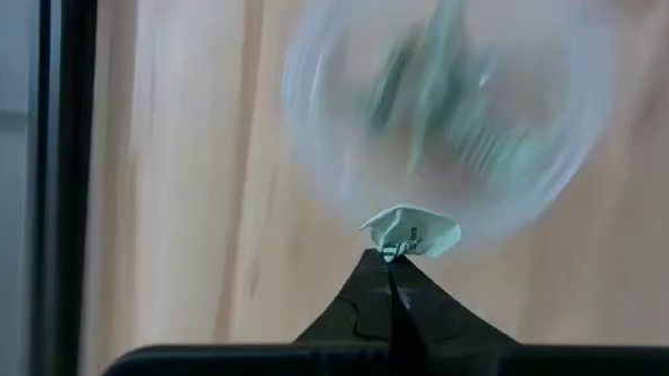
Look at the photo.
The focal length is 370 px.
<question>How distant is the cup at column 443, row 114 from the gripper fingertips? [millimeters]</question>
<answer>Distance is 96 millimeters.</answer>
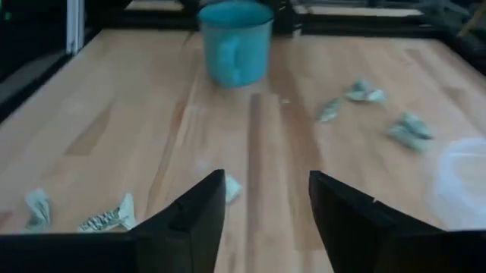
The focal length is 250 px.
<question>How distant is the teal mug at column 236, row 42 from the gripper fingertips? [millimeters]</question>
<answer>Distance is 257 millimeters.</answer>
